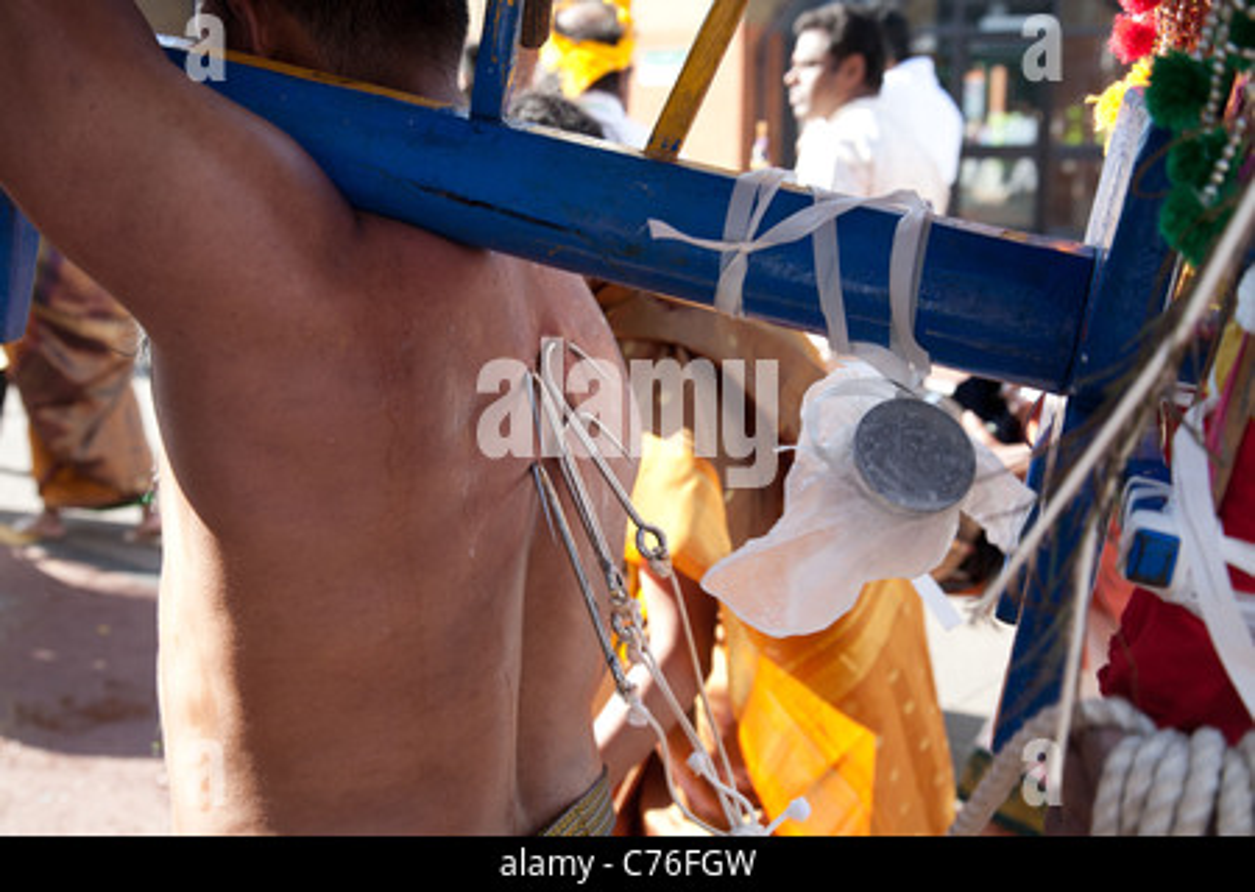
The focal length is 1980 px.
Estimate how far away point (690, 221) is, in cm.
126.9
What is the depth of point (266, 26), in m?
1.373
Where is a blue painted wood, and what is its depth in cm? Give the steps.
Location: (623, 190)
Edge pixels: (171, 48), (1075, 324)
Size in pixels = √((1075 - 171)² + (324 - 48)²) = 945 px
Physical size ≈ 61.3 cm
Distance = focal length · physical size / size in pixels = 1980 · 61.3 / 945 = 128.4 cm
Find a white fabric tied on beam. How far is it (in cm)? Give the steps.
Location: (824, 455)
Edge pixels: (818, 193), (852, 606)
Size in pixels = √((852 - 818)² + (606 - 193)²) = 414 px
Physical size ≈ 28.1 cm
Distance = focal length · physical size / size in pixels = 1980 · 28.1 / 414 = 134.4 cm
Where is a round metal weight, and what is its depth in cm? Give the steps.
Location: (913, 455)
Edge pixels: (860, 422), (969, 489)
Size in pixels = √((969 - 860)² + (489 - 422)²) = 128 px
Physical size ≈ 8.4 cm
Distance = focal length · physical size / size in pixels = 1980 · 8.4 / 128 = 129.9 cm
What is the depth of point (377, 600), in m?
1.367
